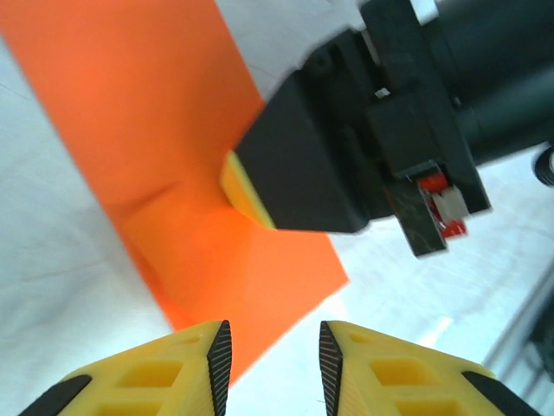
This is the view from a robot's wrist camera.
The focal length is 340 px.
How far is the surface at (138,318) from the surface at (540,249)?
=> roughly 317 mm
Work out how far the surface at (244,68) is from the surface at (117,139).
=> roughly 74 mm
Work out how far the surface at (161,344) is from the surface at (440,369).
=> roughly 57 mm
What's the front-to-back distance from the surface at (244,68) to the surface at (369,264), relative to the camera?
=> roughly 27 mm
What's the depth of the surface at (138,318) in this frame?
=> roughly 146 mm
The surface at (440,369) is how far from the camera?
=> roughly 63 mm
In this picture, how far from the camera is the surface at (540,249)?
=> roughly 284 mm
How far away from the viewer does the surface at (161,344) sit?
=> roughly 74 mm
